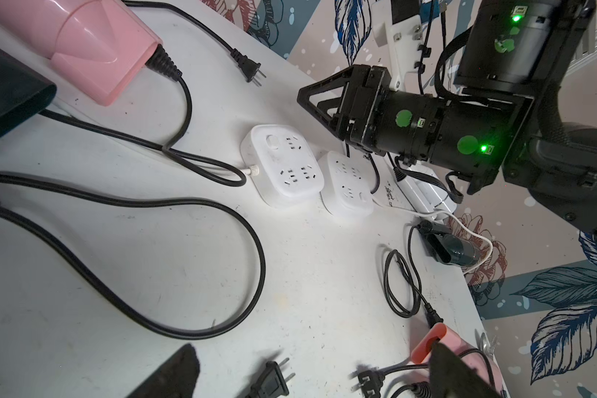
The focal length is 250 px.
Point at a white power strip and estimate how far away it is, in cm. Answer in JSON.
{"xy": [275, 148], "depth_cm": 29.9}
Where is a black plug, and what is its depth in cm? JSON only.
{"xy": [370, 378], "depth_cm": 28.2}
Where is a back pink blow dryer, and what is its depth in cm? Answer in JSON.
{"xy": [94, 39], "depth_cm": 18.6}
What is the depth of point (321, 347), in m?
0.271
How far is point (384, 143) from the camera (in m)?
0.253
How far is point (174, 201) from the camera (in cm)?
22.1
